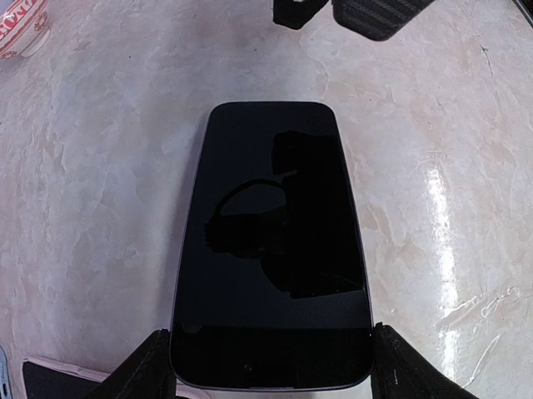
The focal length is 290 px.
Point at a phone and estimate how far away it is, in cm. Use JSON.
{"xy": [272, 316], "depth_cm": 9.7}
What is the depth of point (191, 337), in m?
0.092
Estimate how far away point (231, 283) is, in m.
0.104
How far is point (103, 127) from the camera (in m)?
0.192
